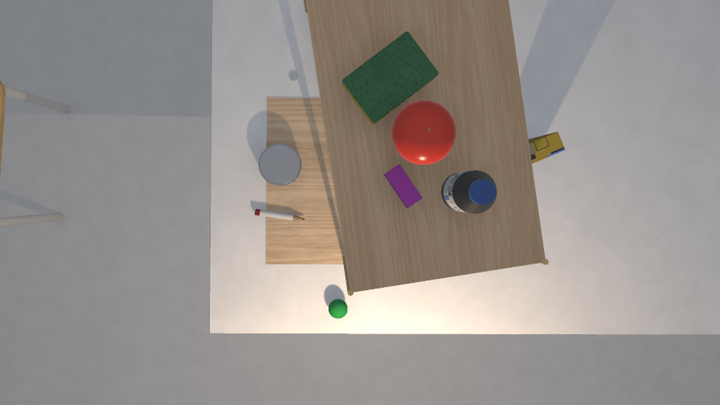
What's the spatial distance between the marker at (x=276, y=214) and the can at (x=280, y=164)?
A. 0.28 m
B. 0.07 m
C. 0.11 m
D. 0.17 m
C

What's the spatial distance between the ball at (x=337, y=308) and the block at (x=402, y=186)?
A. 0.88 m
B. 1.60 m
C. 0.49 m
C

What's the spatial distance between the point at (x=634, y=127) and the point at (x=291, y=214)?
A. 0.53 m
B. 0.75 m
B

